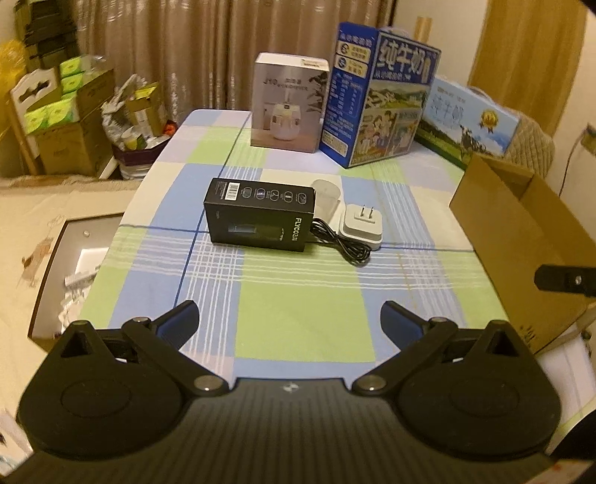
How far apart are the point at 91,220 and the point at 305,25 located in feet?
4.465

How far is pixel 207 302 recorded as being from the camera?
297 millimetres

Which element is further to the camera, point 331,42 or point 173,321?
point 331,42

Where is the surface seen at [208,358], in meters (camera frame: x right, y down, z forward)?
(-0.083, 0.122, 0.250)

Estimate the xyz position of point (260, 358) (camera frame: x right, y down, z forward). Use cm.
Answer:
(-3.1, 12.3, 25.8)

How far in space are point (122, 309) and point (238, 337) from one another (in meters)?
0.141

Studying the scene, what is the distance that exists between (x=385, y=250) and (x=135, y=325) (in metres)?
0.361

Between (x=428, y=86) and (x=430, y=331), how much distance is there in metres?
0.604

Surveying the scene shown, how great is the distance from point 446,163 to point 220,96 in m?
1.268

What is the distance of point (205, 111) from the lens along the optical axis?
0.668m

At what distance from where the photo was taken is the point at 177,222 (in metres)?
0.378

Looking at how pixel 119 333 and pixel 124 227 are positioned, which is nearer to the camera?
pixel 119 333

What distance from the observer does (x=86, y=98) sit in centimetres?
75.2

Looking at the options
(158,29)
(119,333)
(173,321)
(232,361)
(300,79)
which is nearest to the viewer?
(119,333)

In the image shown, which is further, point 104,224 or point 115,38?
point 115,38

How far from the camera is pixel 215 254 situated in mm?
349

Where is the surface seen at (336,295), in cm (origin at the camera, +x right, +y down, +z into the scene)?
(5.4, 7.2, 32.5)

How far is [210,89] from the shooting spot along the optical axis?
1380mm

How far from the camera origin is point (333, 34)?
1152 mm

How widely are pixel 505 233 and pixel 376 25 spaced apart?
4.384ft

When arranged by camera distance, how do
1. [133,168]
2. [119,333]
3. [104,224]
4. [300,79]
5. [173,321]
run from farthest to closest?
[133,168]
[104,224]
[300,79]
[173,321]
[119,333]

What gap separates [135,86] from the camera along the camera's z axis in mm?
906

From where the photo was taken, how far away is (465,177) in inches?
17.14
